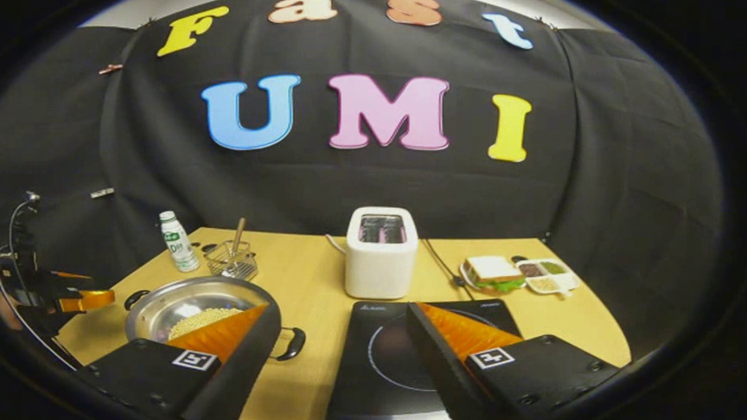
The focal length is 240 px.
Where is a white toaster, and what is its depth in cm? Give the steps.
Pixel: (377, 254)
Endpoints: (345, 253), (417, 253)
Size in the image = 417 − 345 = 72 px
Actual size ≈ 11.7 cm
Distance = focal length × actual size ÷ size in the image = 240 × 11.7 ÷ 72 = 39.0 cm
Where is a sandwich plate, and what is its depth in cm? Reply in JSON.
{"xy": [492, 272], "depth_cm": 41.9}
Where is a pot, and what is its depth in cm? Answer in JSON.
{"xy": [173, 306], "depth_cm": 32.4}
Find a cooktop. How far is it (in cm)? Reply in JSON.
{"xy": [381, 382], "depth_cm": 22.8}
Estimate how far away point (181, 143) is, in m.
0.68
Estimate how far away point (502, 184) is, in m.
0.65
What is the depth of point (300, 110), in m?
0.60
